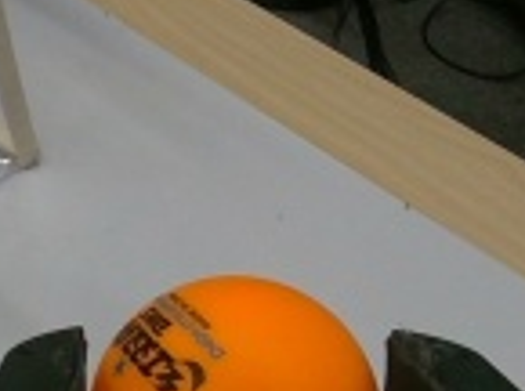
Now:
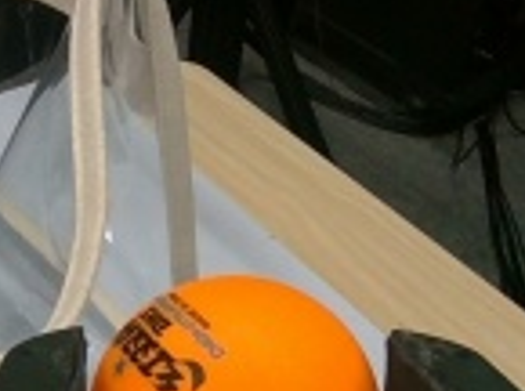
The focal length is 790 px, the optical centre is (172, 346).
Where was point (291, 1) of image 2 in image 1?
out of view
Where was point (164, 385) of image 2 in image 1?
moved
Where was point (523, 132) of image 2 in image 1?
out of view
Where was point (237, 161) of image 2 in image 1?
out of view
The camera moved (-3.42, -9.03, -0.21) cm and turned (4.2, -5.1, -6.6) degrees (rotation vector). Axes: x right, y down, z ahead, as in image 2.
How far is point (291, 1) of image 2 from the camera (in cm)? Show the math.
In image 1: out of view, so can't triangulate
Depth ≈ 150.0 cm
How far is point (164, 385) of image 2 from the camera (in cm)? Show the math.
In image 1: it moved, so can't triangulate
Depth ≈ 8.8 cm
